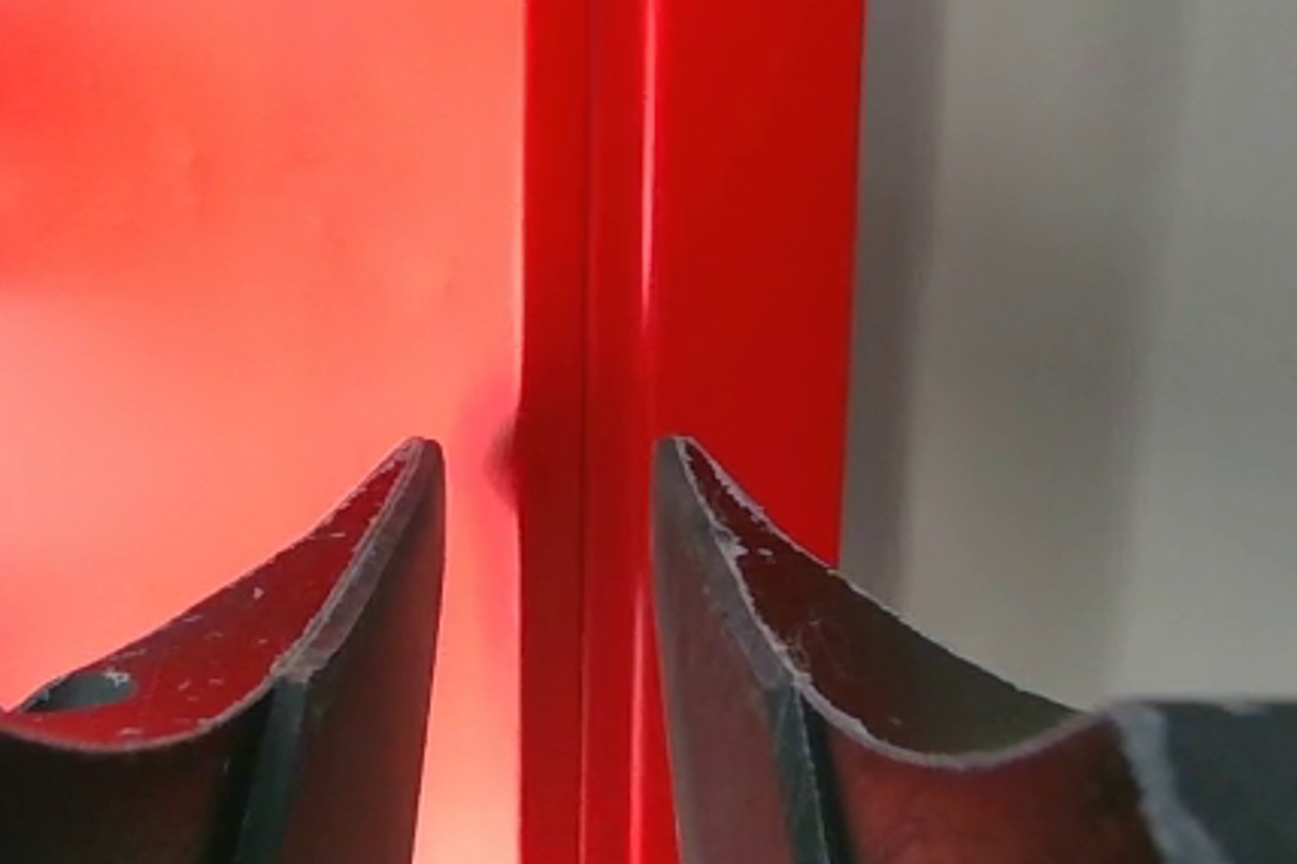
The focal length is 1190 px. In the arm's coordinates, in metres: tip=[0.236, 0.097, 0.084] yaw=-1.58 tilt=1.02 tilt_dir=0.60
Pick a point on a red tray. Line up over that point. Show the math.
Red tray: pixel (337, 107)
Where the gripper would land: (616, 445)
Gap right in the picture ≈ -0.039 m
Gap up in the picture ≈ 0.045 m
Picture right, in the arm's axes = (cos(yaw), sin(yaw)) = (cos(-1.58), sin(-1.58)) = (-0.009, -1.000)
Picture up, in the arm's axes = (-sin(yaw), cos(yaw)) = (1.000, -0.009)
Move = gap right · picture right + gap up · picture up = -0.039 · (-0.009, -1.000) + 0.045 · (1.000, -0.009) = (0.045, 0.039) m
New position = tip + move = (0.236, 0.097) + (0.045, 0.039) = (0.281, 0.136) m
Distance to move = √(0.045² + 0.039²) = 0.060 m
Lined up already (within 0.02 m)? 0.060 ≥ 0.02, so no
